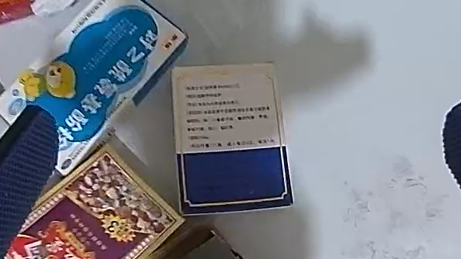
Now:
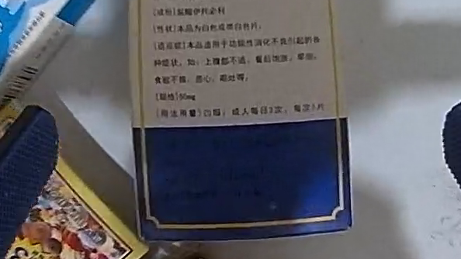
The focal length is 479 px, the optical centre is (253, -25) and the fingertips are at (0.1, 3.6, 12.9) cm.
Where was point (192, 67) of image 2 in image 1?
[206, 122]
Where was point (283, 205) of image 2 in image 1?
[255, 191]
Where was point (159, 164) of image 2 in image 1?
[190, 172]
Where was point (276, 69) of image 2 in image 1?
[248, 122]
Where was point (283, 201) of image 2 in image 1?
[255, 189]
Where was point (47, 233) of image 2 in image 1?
[129, 212]
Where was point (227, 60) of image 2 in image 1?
[223, 119]
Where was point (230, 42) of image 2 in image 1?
[224, 110]
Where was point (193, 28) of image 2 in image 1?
[206, 103]
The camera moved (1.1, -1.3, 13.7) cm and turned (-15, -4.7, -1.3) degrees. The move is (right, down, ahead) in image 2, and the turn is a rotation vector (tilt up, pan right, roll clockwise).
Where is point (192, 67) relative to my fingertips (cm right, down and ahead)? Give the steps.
Match in image 1: (206, 122)
Lens distortion: too large to triangulate
Depth by eye ~ 12.9 cm
Right of the camera = (x - centre x) * depth / focal length = (192 - 253) * 12.9 / 479 = -1.6 cm
Down from the camera = (y - centre y) * depth / focal length = (67 - (-25)) * 12.9 / 479 = 2.5 cm
From the fingertips = (right, down, depth) - fingertips = (-1.6, 2.5, 12.9) - (0.1, 3.6, 12.9) = (-1.7, -1.1, 0.0) cm
Is that point where the fingertips would close? maybe
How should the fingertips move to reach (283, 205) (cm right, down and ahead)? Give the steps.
Match in image 1: (255, 191)
Lens distortion: large, but it has little effect on this depth
Without the rotation = (255, 191) rotated by (15, 4.7, 1.3) degrees = (290, 54)
Shift in y = 54 - 205 = -151 px
Pixels from centre = 54 - (-25) = 79 px
Depth = (focal length * move down - pixels from centre * move ahead) / shift = (479 * (-1.3) - 79 * 13.7) / (-151) = (-622.7 - 1082.3) / (-151) = -1705 / (-151) = 11.3 cm
Right of the camera ~ 0.8 cm
Down from the camera ~ 5.9 cm
From the fingertips = (right, down, depth) - fingertips = (0.8, 5.9, 11.3) - (0.1, 3.6, 12.9) = (0.7, 2.3, -1.6) cm
Is that point where the fingertips would close? maybe
